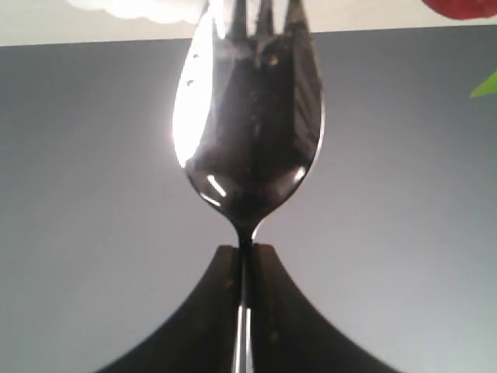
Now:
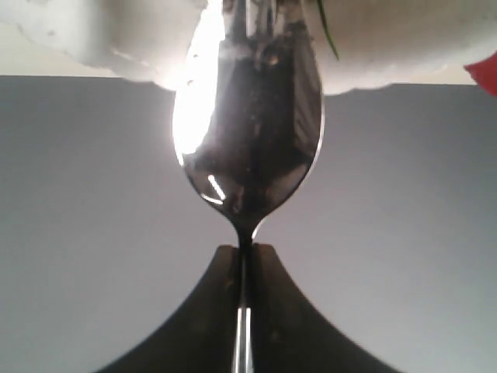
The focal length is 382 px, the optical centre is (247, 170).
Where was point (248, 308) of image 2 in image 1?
moved
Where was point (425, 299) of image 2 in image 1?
[424, 247]
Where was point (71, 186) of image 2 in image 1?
[74, 157]
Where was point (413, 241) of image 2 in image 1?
[411, 192]
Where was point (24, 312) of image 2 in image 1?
[40, 279]
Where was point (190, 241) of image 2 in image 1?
[193, 204]
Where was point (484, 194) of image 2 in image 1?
[481, 142]
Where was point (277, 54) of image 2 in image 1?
moved
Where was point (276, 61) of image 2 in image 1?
moved
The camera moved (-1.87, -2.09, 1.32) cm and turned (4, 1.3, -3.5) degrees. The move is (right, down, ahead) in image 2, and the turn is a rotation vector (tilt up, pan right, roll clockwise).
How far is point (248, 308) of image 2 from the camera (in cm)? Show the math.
In image 1: it moved, so can't triangulate
Estimated depth ≈ 11.0 cm
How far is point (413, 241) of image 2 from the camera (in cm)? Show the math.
In image 1: (411, 192)
Lens distortion: small
Corrected for the turn = (411, 192) rotated by (-4, -1.3, 3.5) degrees = (400, 228)
Shift in x = 400 - 413 = -13 px
Pixels from centre = 400 - 247 = 153 px
Depth = (focal length · move right - pixels from centre · move ahead) / shift = (382 · (-1.87) - 153 · 1.32) / (-13) = (-714.34 - 201.96) / (-13) = -916.3 / (-13) = 70.5 cm
